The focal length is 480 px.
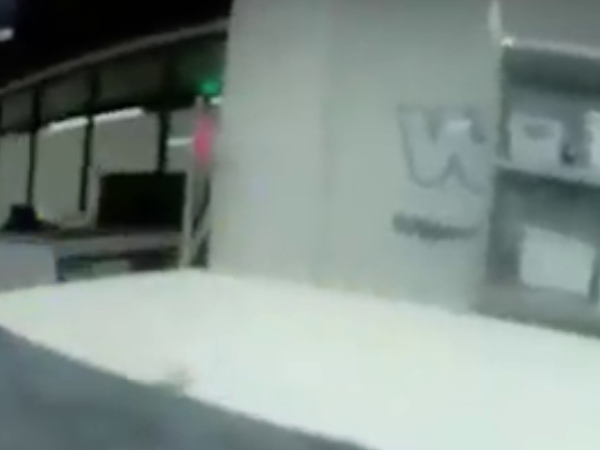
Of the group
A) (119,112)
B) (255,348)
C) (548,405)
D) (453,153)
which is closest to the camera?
(548,405)

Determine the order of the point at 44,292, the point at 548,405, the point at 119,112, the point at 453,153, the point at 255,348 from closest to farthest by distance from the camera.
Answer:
the point at 548,405, the point at 255,348, the point at 44,292, the point at 453,153, the point at 119,112

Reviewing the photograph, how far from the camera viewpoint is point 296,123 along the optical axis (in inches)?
111.07

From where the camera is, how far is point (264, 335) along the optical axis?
634 mm

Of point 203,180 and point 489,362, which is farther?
point 203,180

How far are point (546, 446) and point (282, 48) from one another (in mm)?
2831

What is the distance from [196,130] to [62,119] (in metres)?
2.309

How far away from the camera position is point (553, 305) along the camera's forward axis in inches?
76.09

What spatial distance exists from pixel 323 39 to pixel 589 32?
62.04 inches

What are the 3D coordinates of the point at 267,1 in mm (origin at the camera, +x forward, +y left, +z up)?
(2897, 184, 1468)

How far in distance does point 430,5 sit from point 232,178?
1635mm

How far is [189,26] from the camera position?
371.8cm

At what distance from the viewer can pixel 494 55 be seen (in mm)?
1938

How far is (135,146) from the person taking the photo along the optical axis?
13.238 feet

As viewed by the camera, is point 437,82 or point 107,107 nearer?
point 437,82

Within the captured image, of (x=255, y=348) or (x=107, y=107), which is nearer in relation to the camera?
(x=255, y=348)

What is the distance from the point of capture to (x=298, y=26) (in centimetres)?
282.1

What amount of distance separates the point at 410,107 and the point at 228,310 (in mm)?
2246

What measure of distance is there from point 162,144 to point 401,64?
2.094 metres

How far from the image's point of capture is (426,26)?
2696 mm

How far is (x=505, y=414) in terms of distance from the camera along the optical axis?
41.6cm

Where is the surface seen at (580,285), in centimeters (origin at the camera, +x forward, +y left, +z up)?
(197.6, -131.1, -21.5)

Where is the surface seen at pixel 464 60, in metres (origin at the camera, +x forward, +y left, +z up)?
(2.606, -0.952, 0.994)
